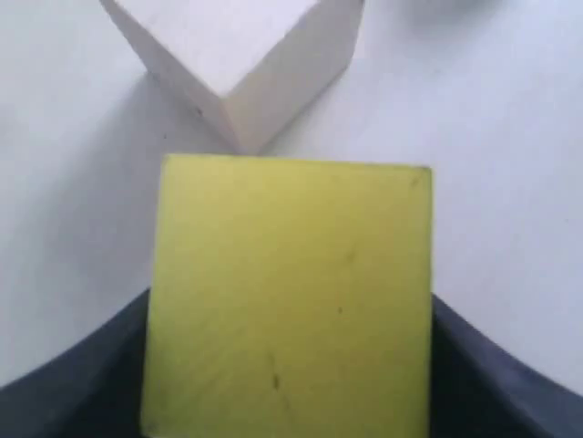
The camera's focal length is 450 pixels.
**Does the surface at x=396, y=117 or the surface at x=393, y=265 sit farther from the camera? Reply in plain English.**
The farther one is the surface at x=396, y=117.

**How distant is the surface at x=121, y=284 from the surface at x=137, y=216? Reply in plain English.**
It comes to 3.5cm.

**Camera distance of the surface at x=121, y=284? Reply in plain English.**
It's about 22.7cm away.

